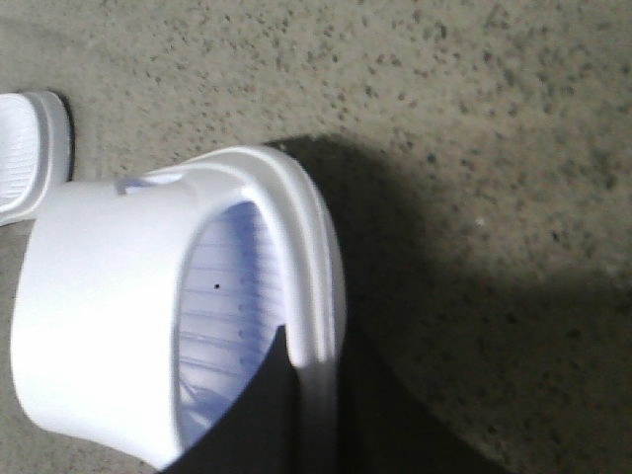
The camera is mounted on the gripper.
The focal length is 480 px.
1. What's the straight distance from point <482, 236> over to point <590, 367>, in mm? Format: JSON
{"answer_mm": 38}
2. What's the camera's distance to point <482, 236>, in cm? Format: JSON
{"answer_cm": 12.6}
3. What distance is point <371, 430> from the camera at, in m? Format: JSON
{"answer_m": 0.071}
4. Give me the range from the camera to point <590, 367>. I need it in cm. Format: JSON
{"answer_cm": 10.9}
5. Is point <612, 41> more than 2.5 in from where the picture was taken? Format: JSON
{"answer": true}
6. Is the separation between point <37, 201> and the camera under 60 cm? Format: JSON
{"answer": true}
